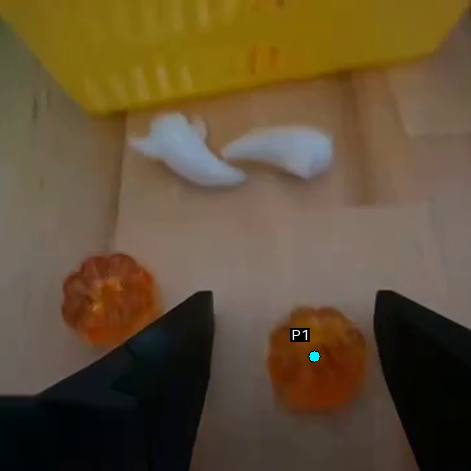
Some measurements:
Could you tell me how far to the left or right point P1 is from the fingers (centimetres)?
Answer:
0.4 centimeters right to line up with point P1.
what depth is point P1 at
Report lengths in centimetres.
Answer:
The camera is 9.7 centimeters from point P1.
